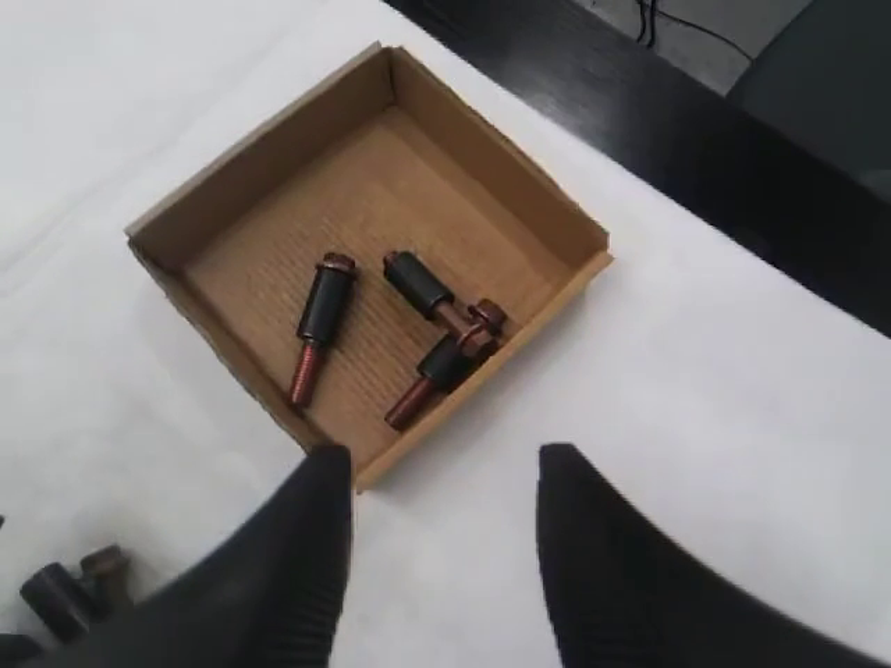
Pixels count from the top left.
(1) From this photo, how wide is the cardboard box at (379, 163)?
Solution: 0.161 metres
